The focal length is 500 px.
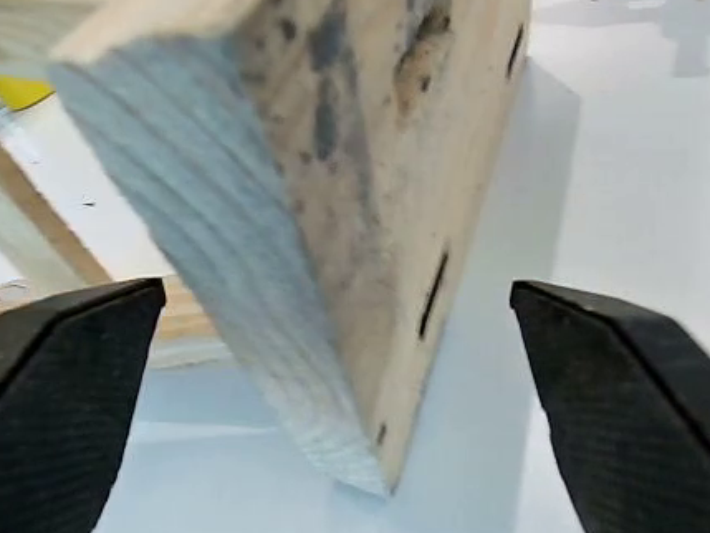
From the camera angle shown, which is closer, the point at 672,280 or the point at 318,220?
the point at 318,220

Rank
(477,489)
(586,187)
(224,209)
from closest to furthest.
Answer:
(224,209) → (477,489) → (586,187)

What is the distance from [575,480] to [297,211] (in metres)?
0.060

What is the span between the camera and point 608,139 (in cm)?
21.9

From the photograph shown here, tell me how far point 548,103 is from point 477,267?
108mm

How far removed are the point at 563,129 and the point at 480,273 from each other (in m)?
0.089

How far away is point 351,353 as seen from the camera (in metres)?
0.099

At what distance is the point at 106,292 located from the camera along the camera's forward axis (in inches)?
3.21

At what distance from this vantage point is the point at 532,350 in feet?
0.306

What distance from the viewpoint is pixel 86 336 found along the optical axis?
72 mm

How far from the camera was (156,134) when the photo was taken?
2.34 inches

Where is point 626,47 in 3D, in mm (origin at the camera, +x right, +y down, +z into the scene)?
(137, -111, 259)

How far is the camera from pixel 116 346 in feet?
0.263

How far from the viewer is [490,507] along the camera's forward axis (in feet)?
0.456

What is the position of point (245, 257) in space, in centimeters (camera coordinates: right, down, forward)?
(-1.7, -0.1, 7.8)

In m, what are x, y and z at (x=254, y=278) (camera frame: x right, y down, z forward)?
(-0.017, 0.002, 0.081)

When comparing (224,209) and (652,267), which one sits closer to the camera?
(224,209)

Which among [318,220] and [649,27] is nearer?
[318,220]

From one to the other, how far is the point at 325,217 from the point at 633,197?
0.526 ft

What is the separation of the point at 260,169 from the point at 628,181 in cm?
18.2

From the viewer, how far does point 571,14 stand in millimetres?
295

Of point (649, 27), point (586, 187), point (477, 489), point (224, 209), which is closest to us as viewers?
point (224, 209)
